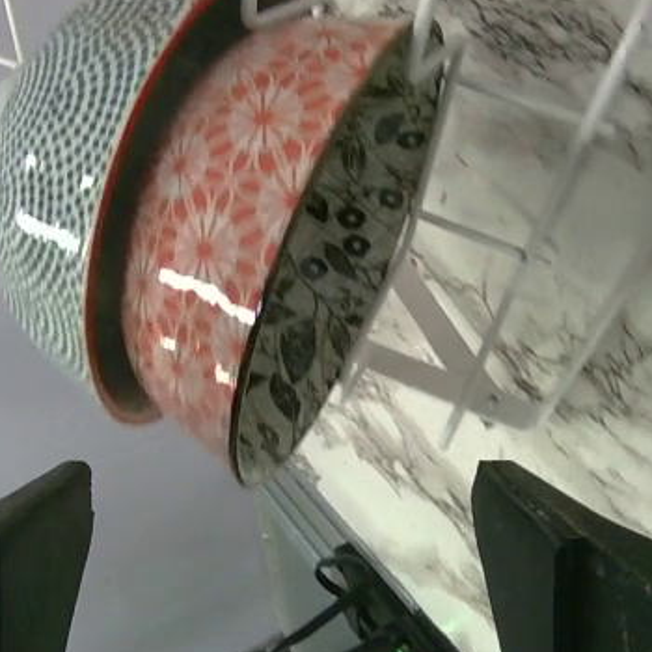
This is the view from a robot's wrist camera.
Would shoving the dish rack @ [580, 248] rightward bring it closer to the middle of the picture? No
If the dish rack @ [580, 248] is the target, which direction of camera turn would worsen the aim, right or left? Left
